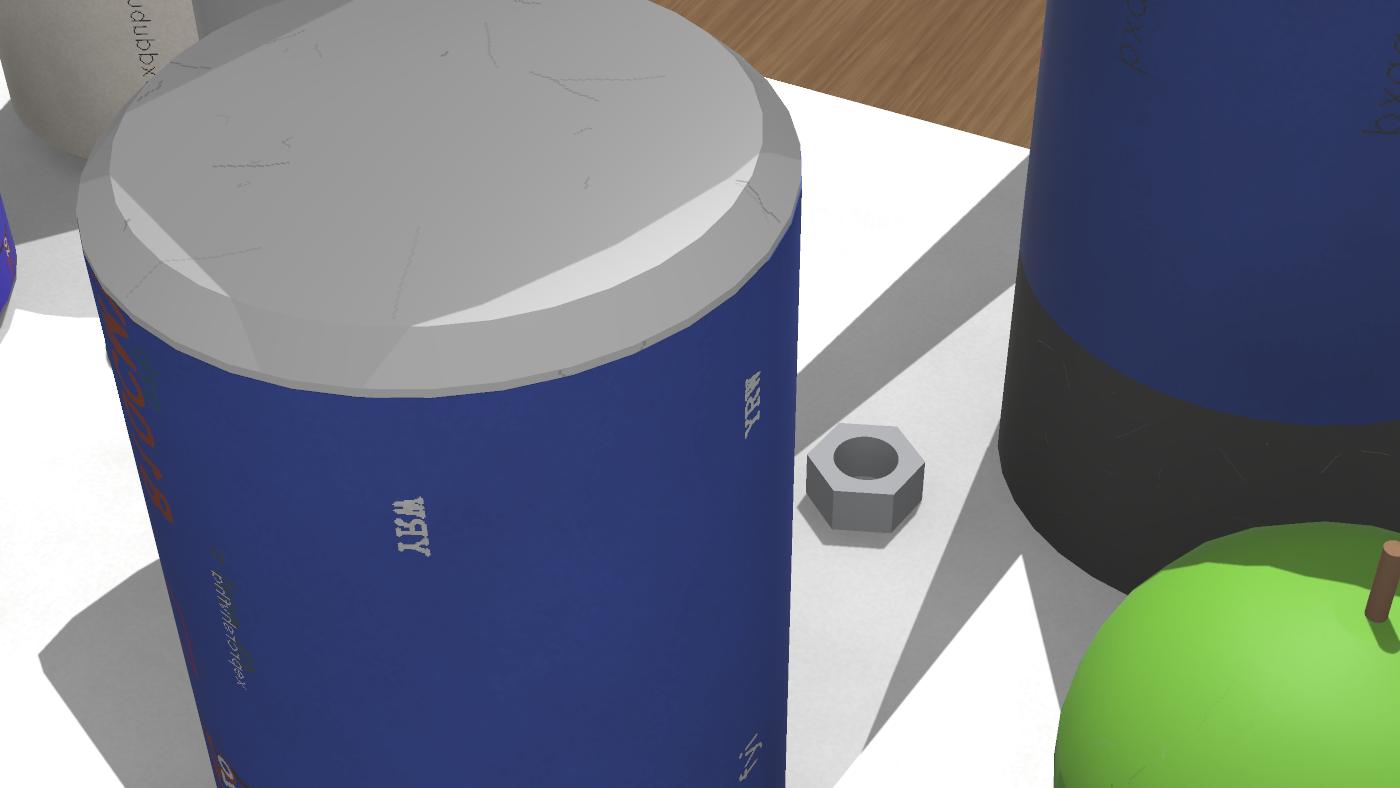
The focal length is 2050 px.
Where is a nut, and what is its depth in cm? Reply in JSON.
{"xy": [868, 460], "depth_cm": 32.9}
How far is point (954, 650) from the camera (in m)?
0.302
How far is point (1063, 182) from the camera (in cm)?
28.4
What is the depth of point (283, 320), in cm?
18.6
